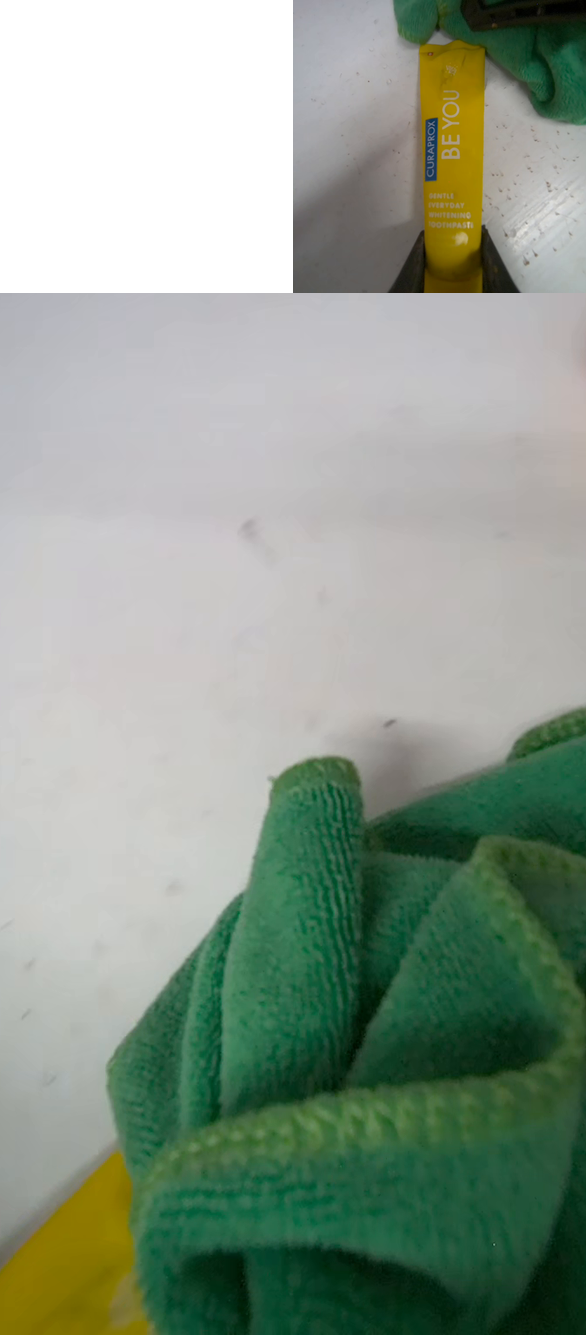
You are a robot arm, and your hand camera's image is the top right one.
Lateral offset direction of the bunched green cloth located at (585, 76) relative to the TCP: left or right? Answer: right
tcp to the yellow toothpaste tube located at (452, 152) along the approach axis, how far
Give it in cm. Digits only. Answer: 1.5
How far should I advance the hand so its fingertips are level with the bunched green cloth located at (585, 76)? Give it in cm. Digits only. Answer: 1.7
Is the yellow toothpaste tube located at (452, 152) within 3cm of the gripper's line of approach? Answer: No
